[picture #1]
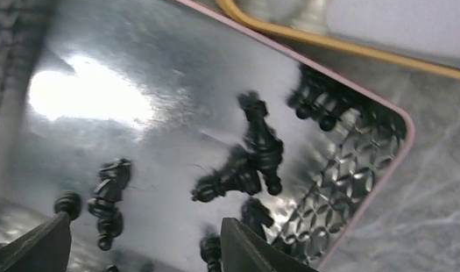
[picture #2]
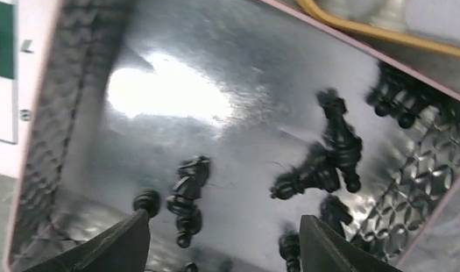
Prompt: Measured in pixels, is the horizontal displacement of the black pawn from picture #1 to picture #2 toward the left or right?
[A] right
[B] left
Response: A

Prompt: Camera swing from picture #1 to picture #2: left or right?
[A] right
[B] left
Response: B

